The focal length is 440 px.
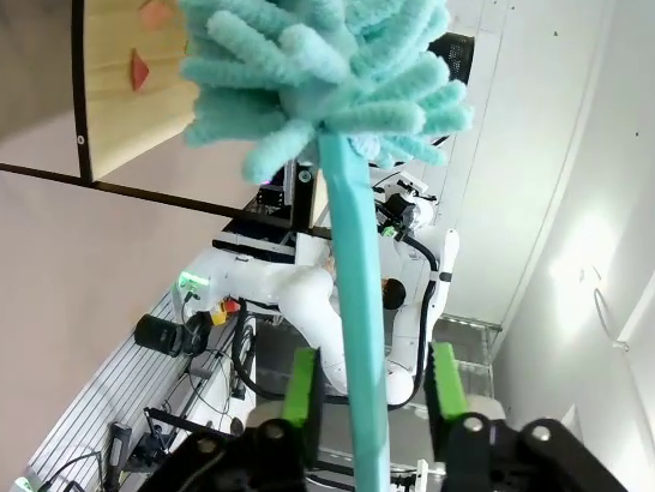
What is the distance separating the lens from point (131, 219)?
0.626 meters

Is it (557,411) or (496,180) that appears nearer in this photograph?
(557,411)

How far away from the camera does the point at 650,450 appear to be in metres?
1.458

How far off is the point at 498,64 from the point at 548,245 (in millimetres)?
1614

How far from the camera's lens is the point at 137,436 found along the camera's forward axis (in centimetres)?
99.8

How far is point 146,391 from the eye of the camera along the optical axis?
3.393 ft

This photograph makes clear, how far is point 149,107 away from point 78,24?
0.388 feet

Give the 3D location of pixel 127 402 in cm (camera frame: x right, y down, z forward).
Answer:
(-49.2, 38.2, 94.4)

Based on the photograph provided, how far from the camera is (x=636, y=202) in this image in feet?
7.001

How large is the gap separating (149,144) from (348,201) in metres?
0.319

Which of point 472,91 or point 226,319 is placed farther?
point 472,91

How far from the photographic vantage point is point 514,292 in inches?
158.05

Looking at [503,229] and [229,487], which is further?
[503,229]

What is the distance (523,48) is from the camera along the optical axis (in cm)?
295.2

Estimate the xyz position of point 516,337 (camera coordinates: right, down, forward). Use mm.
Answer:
(1791, 867, 3795)

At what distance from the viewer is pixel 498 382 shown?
3968mm

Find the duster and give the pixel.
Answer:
(320, 54)

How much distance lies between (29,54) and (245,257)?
0.814 m
